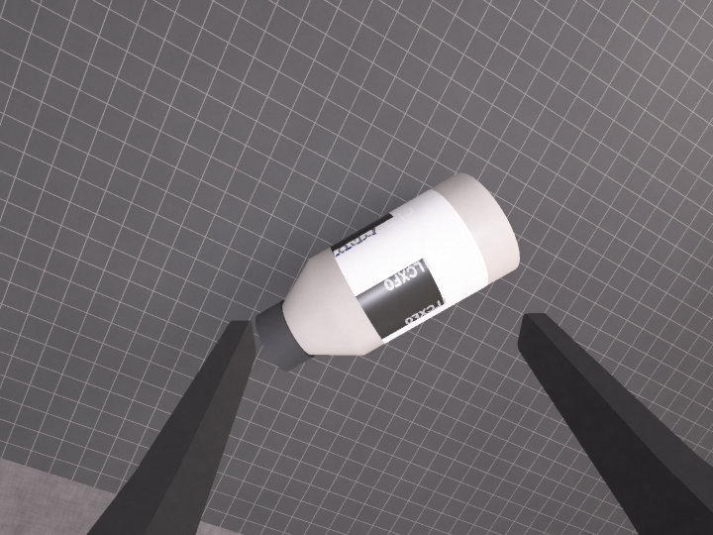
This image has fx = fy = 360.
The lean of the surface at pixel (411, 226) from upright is 42°.
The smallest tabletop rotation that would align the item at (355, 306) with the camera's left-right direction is 29°.
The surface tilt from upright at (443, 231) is 62°.
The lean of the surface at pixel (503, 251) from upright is 73°.
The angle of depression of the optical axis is 77°.
